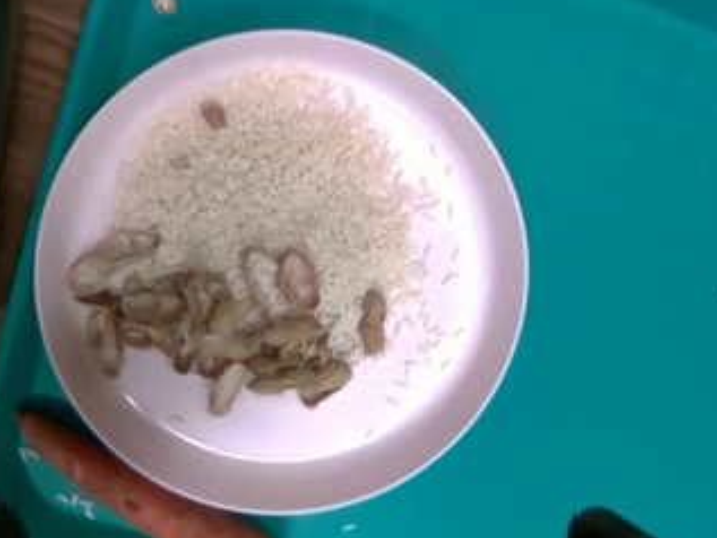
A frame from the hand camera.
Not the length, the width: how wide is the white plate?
7.4 inches
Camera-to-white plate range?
12.2 inches
